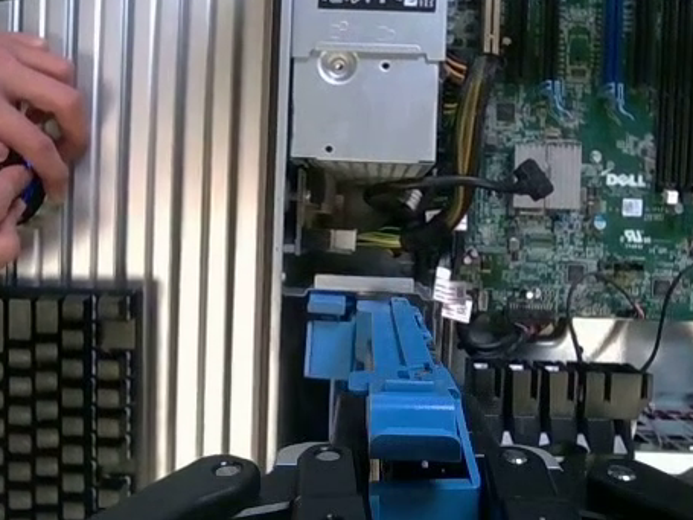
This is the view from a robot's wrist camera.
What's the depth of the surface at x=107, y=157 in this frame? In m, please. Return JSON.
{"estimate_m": 0.432}
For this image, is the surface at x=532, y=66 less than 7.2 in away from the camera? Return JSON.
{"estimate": false}
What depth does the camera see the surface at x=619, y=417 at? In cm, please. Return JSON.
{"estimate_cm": 33.0}
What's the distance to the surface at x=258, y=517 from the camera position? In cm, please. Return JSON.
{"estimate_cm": 9.9}
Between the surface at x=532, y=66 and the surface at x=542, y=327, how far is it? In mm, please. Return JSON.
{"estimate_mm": 175}
